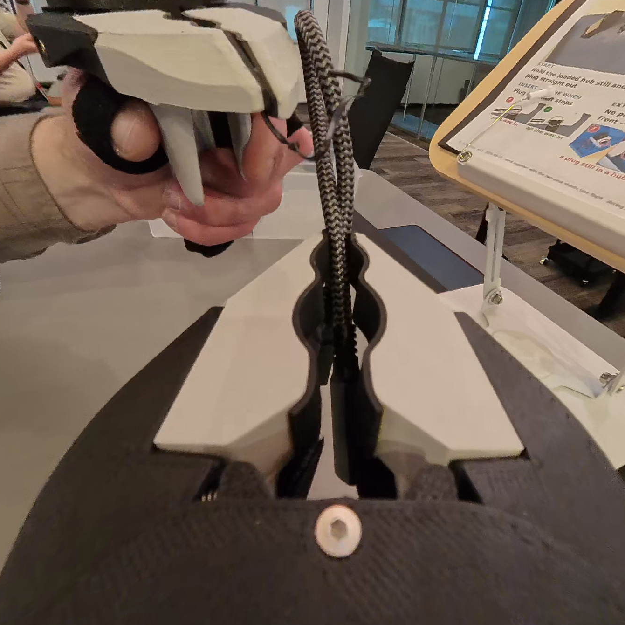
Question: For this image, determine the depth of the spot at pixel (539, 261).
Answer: About 82.4 in.

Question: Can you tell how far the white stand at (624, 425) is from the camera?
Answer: About 12.3 in.

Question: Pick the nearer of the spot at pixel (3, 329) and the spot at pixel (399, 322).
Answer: The spot at pixel (399, 322).

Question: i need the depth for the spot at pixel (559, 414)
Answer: About 2.7 in.

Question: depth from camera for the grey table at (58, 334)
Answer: About 14.5 in.

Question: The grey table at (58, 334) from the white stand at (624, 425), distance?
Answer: About 19.9 in.

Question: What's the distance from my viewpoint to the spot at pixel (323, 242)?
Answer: About 4.7 in.

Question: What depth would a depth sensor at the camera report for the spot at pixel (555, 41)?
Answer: About 12.0 in.

